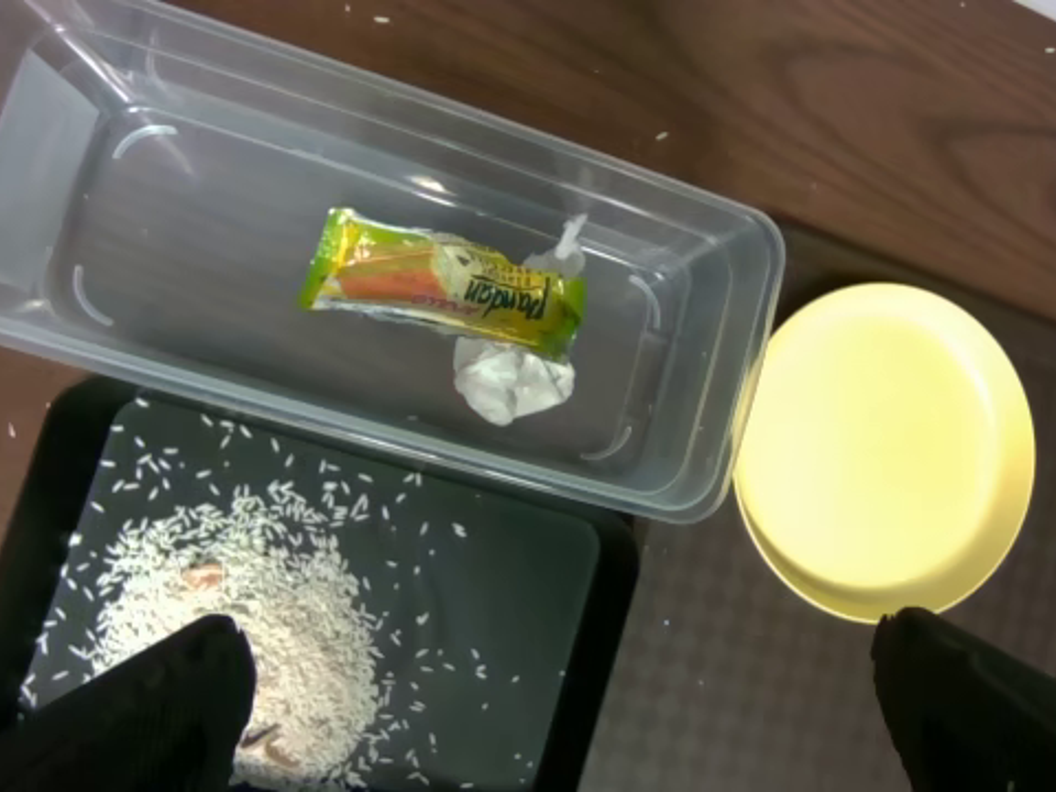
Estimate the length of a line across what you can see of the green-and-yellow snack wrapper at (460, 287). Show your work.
True size ≈ 13.7 cm
Opposite edges: (315, 257), (584, 313)
Apparent size = √((584 - 315)² + (313 - 257)²) = 275 px
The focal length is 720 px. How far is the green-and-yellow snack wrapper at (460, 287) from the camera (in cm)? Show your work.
Distance from the camera = focal length × true size / apparent size = 720 × 13.7 / 275 = 35.9 cm
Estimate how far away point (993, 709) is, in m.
0.07
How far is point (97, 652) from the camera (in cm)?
33.8
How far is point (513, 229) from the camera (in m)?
0.38
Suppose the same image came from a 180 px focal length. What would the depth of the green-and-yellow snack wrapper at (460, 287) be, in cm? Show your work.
Distance from the camera = focal length × true size / apparent size = 180 × 13.7 / 275 = 9.0 cm
